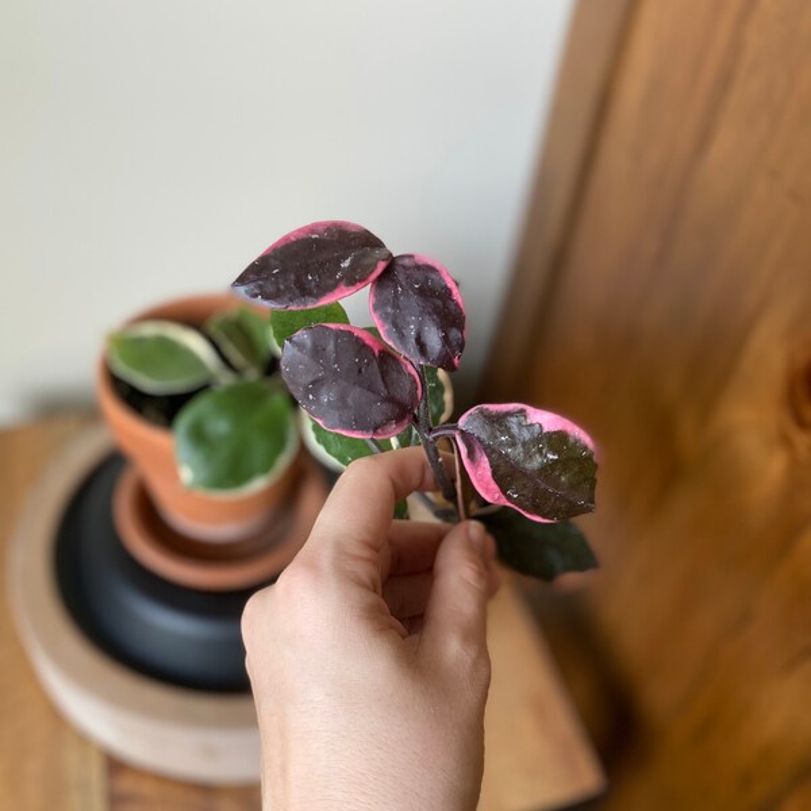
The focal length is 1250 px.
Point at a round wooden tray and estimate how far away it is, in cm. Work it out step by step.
Location: (103, 680)
Edge pixels: (25, 512), (203, 783)
Size in the image = √((203 − 25)² + (783 − 512)²) = 324 px
Physical size ≈ 18.3 cm
Distance = focal length × physical size / size in the image = 1250 × 18.3 / 324 = 70.6 cm
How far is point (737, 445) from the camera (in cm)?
64.0
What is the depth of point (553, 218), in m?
0.74
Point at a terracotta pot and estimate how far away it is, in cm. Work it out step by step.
Location: (161, 454)
Edge pixels: (131, 319), (226, 538)
Size in the image = √((226 − 131)² + (538 − 319)²) = 239 px
Physical size ≈ 13.9 cm
Distance = focal length × physical size / size in the image = 1250 × 13.9 / 239 = 72.7 cm
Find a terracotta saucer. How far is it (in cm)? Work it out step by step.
Location: (215, 556)
Edge pixels: (123, 539), (307, 534)
Size in the image = √((307 − 123)² + (539 − 534)²) = 184 px
Physical size ≈ 11.0 cm
Distance = focal length × physical size / size in the image = 1250 × 11.0 / 184 = 74.7 cm
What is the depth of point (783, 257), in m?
0.59
